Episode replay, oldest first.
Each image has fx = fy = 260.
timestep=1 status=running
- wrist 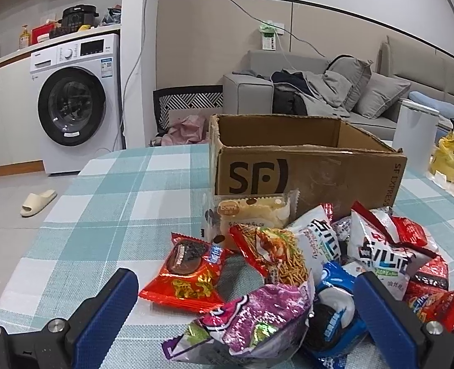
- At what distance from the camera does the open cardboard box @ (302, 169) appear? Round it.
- 0.23 m.
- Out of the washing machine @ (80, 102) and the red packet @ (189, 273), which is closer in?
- The red packet.
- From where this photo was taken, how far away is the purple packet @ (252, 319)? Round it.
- 0.12 m.
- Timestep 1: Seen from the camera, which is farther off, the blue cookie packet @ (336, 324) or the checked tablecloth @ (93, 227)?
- The checked tablecloth.
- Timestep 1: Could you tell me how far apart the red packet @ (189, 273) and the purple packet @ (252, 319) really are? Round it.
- 0.08 m.
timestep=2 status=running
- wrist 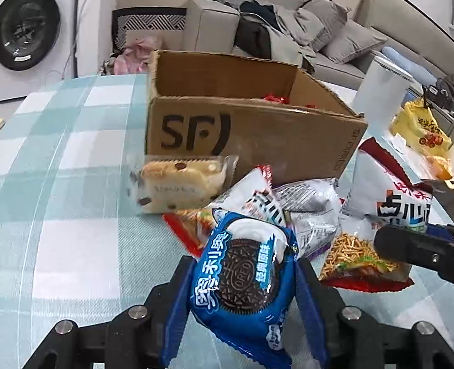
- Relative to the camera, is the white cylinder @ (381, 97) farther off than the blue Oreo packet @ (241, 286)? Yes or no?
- Yes.
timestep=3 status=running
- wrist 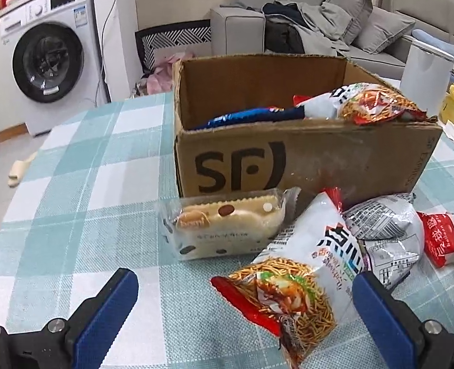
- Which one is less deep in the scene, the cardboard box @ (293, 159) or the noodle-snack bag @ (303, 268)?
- The noodle-snack bag.
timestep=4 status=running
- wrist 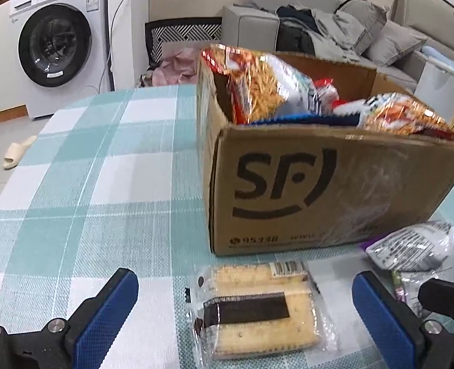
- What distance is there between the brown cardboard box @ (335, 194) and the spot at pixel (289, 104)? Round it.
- 0.07 m.
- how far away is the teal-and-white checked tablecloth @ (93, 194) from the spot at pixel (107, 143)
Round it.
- 0.09 m.
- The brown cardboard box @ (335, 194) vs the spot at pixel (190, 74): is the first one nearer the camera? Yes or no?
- Yes.
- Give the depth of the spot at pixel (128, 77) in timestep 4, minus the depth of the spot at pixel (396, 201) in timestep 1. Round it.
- 0.99 m.
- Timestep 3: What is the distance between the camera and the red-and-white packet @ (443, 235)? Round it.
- 0.16 m.
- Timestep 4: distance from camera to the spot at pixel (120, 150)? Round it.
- 0.28 m.
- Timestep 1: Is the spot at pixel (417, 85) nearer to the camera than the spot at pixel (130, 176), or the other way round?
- The spot at pixel (130, 176).
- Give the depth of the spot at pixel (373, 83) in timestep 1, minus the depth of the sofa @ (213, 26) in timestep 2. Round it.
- 0.53 m.
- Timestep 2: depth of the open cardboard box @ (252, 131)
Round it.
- 0.20 m.
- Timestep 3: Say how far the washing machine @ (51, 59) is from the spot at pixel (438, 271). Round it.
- 1.89 m.
